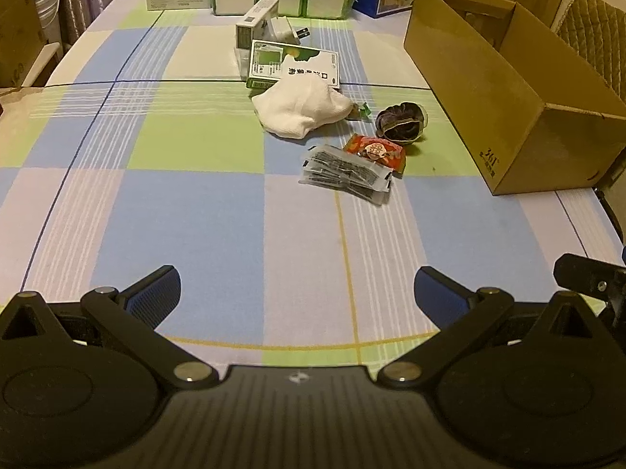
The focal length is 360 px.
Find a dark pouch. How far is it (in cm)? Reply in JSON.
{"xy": [402, 123], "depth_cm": 37.7}
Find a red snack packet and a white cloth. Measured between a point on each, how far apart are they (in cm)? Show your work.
Red snack packet: at (375, 152), depth ~ 37.4 cm
White cloth: at (301, 108), depth ~ 38.6 cm
Gap in the image plane ~ 9.3 cm
Depth gap = 38.6 - 37.4 = 1.2 cm
Distance = sqrt(gap in the image plane**2 + depth gap**2) = sqrt(9.3**2 + 1.2**2) = 9.4 cm
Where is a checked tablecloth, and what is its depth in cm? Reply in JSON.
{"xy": [193, 204], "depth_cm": 32.8}
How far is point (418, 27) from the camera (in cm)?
51.2
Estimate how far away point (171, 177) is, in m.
0.348
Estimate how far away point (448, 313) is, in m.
0.103
